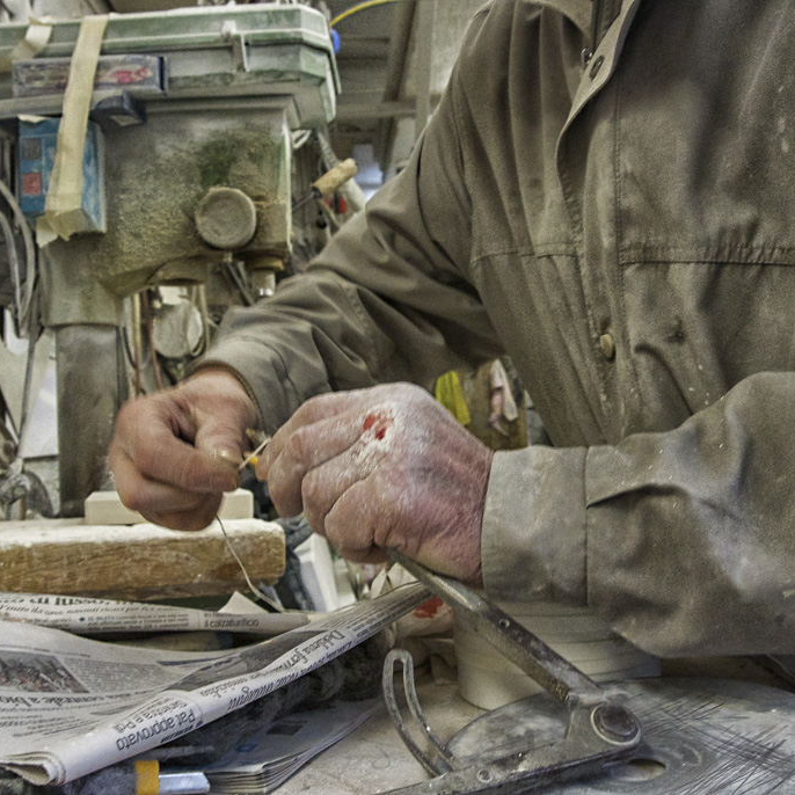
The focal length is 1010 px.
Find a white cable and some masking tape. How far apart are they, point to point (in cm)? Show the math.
White cable: pixel (27, 245), depth: about 103.9 cm
Masking tape: pixel (74, 133), depth: about 101.1 cm
Difference across the image: about 12.2 cm
Depth difference = 103.9 - 101.1 = 2.8 cm
Distance = sqrt(difference across the image^2 + depth difference^2) = sqrt(12.2^2 + 2.8^2) = 12.5 cm
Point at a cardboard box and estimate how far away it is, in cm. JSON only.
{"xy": [43, 169], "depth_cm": 101.8}
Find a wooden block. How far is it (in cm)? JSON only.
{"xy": [124, 559], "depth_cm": 74.7}
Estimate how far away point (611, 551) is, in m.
0.476
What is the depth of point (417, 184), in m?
0.719
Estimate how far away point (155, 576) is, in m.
0.752
